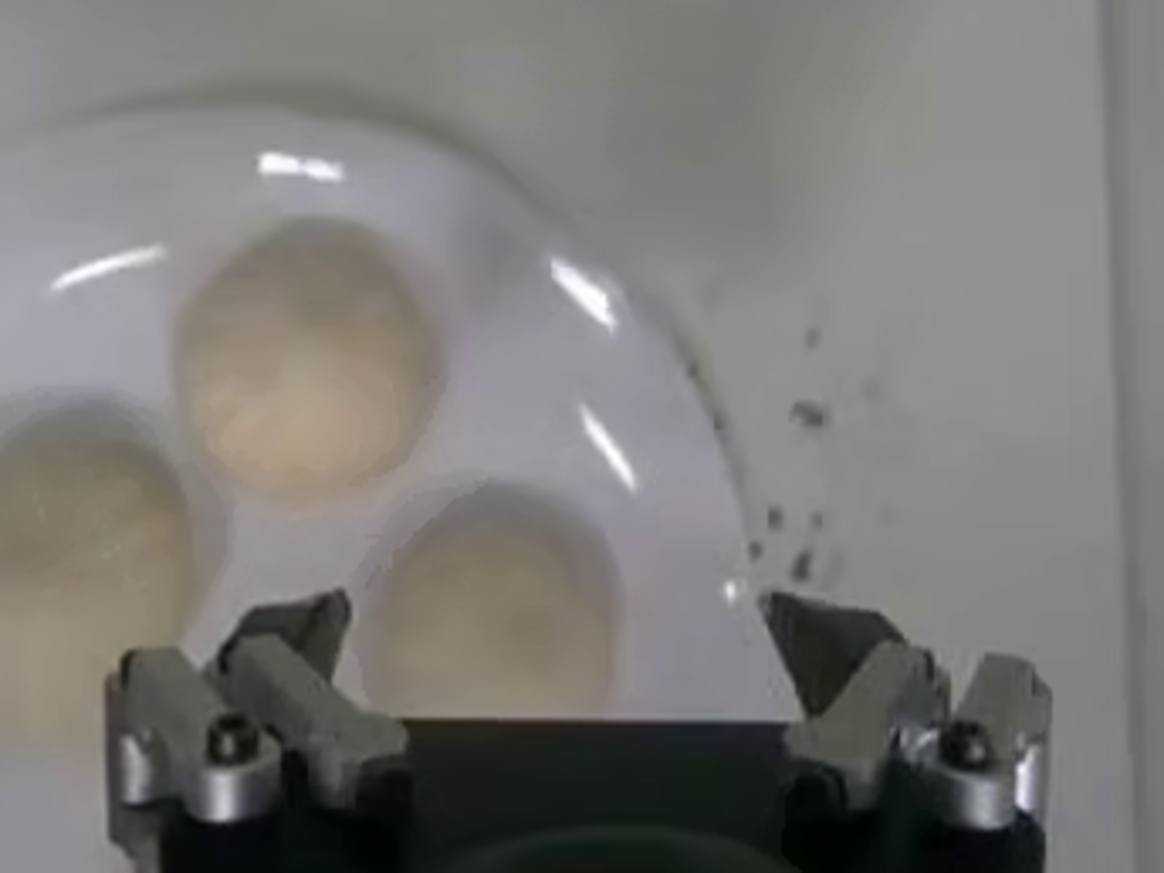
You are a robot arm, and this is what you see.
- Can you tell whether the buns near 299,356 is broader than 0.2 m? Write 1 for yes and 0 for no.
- 0
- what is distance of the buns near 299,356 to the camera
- 0.344 m
